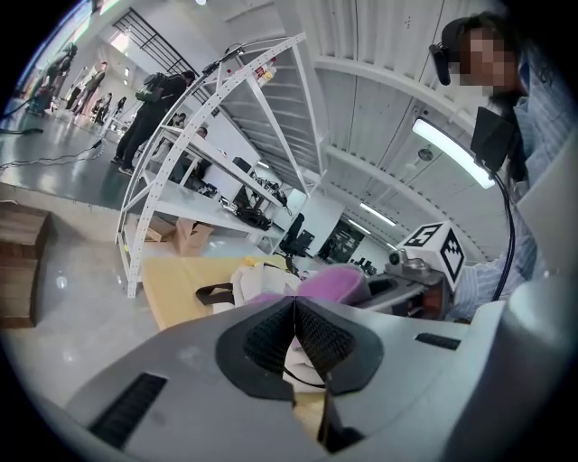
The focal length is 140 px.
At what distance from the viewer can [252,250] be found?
2.203 m

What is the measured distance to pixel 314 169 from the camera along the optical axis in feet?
7.031

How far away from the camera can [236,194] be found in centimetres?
406.7

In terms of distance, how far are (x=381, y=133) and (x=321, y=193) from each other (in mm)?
3586

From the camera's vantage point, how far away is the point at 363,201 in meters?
4.381

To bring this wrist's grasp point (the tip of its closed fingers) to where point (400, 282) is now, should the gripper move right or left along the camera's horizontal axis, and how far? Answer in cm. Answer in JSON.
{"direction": "right", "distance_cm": 12.9}

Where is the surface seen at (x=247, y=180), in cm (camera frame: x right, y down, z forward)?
(-32.8, -37.8, 93.5)

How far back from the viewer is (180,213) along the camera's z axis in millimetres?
634

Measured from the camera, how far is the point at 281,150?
1182 mm

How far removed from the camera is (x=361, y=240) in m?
4.622

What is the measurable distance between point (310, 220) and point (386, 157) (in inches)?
138.42

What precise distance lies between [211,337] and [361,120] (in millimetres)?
2759

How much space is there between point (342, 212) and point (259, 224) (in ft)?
13.380

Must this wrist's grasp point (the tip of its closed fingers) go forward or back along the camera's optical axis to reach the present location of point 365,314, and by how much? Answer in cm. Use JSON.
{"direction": "back", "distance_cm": 4.3}

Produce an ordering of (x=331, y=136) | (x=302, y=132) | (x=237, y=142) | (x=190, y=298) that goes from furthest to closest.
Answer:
(x=237, y=142)
(x=331, y=136)
(x=302, y=132)
(x=190, y=298)

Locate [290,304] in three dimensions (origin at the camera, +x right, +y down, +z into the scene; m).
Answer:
(-0.001, 0.058, 0.100)

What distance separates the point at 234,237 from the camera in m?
2.153

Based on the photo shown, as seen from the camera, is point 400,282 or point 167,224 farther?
point 167,224

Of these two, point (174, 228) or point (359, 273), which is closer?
point (359, 273)

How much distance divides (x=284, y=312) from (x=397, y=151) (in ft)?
9.402

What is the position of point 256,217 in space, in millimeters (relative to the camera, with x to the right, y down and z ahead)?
(-421, -161, 1564)

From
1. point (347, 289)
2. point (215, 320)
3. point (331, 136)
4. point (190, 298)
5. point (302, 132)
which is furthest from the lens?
point (331, 136)

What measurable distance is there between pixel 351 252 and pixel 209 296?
5.058 meters

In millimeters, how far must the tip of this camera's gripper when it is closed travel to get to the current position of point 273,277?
204

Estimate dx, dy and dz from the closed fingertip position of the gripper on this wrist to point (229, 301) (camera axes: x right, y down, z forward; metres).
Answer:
(-0.111, 0.063, 0.090)

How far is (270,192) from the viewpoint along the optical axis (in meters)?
1.462

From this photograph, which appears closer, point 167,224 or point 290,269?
point 290,269
